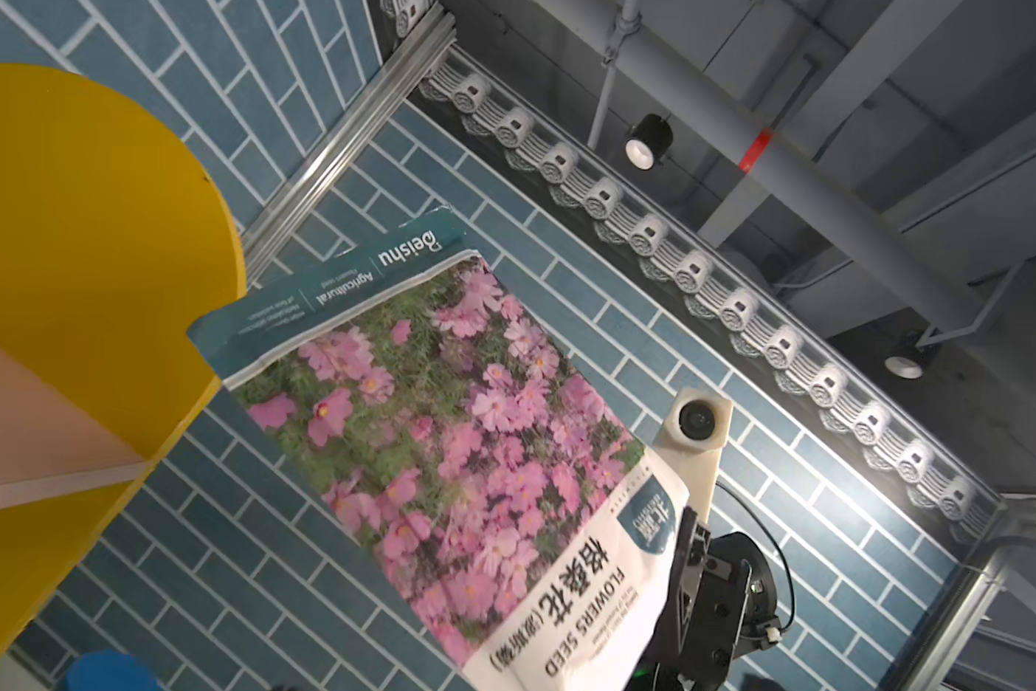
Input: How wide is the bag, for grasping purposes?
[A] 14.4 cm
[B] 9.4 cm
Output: [B]
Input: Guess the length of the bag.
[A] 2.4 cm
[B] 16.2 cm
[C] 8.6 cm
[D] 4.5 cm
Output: [B]
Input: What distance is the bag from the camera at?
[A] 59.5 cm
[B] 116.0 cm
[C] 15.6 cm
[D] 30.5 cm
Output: [C]
